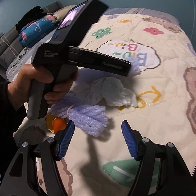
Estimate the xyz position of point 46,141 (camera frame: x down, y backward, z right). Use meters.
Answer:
(0.040, -0.069, -0.047)

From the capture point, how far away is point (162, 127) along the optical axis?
0.116 meters

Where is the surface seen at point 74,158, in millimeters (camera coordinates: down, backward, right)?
(105, -132, -41)

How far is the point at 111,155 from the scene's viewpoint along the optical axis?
0.122 metres

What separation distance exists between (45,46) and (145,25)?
44.3 centimetres

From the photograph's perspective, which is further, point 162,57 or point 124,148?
point 162,57

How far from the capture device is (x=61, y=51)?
0.087 m

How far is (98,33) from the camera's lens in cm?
34.4

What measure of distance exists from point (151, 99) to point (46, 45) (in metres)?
0.176

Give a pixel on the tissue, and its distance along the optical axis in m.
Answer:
[117,92], 0.154 m

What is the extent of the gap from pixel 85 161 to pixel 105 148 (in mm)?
43

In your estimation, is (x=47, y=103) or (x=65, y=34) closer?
(x=65, y=34)

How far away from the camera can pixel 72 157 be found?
134 millimetres

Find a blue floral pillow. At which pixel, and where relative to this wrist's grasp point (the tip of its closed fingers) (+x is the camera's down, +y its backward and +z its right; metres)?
[36,33], offset (-0.967, -0.731, -0.895)

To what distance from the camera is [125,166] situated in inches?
4.17

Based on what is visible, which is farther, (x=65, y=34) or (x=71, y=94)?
(x=71, y=94)

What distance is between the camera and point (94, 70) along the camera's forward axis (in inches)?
7.74

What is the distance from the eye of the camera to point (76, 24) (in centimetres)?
8.0

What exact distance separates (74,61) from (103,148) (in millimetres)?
132
